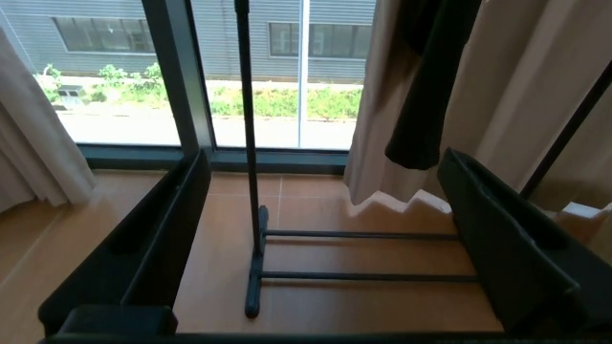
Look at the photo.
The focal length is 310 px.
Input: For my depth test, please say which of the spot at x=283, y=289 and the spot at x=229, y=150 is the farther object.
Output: The spot at x=229, y=150
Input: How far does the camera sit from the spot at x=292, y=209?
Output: 124.1 cm
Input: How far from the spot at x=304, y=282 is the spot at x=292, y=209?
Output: 31.5 cm
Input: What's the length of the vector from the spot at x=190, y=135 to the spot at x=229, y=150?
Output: 27.1 cm
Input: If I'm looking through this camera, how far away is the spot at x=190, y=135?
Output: 117.1 cm
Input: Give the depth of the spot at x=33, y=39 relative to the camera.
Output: 112.4 cm
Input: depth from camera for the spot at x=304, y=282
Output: 100.9 cm
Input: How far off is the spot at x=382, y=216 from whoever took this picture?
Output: 123.6 cm
